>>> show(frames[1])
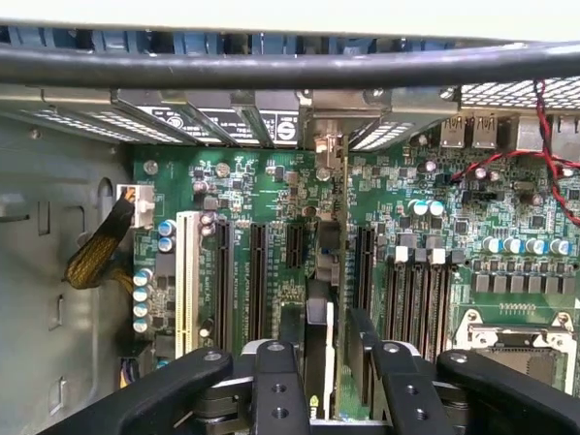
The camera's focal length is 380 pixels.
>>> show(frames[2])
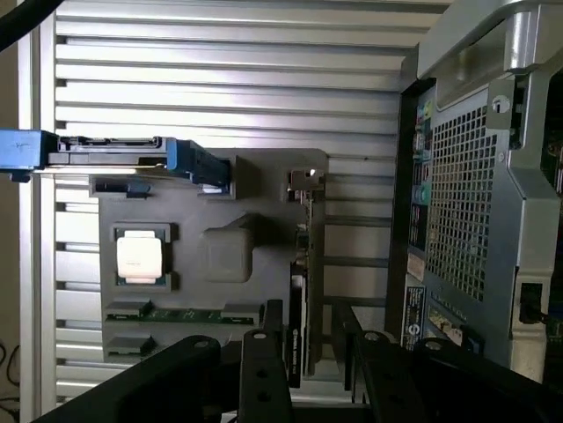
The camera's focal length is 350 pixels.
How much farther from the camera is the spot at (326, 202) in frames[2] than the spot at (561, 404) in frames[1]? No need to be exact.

256 millimeters.

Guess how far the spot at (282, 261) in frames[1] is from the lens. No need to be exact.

Roughly 226 millimeters.

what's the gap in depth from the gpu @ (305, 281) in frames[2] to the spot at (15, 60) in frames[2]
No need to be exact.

Roughly 88 millimeters.

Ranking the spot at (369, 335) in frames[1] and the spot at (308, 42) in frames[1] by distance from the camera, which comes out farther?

The spot at (369, 335) in frames[1].

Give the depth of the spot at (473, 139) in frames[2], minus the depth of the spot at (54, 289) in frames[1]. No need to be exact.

40 millimeters.

